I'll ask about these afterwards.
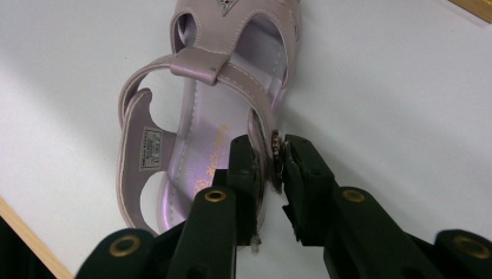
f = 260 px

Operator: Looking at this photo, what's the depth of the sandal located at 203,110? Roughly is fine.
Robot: 152 millimeters
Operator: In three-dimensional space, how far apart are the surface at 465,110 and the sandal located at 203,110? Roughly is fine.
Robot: 150 millimeters
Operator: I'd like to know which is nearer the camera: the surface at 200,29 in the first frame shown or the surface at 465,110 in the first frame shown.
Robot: the surface at 200,29 in the first frame shown
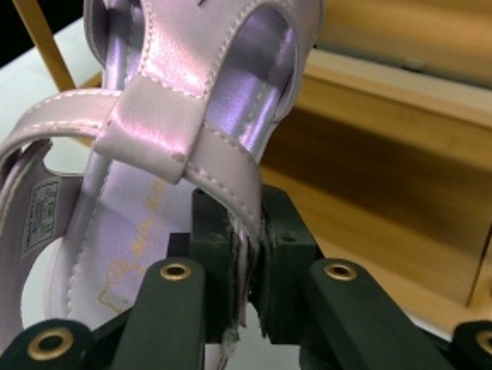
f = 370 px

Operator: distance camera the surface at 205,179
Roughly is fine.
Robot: 75 millimeters
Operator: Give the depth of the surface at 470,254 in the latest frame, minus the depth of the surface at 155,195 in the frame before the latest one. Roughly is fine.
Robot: 135 millimeters
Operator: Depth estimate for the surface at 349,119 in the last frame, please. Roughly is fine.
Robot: 385 millimeters
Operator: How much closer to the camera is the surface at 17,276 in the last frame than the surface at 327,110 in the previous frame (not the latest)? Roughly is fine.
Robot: 47 millimeters
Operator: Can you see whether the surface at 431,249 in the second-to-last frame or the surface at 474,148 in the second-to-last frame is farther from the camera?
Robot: the surface at 474,148 in the second-to-last frame
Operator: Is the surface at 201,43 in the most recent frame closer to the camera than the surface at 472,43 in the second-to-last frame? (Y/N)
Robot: Y
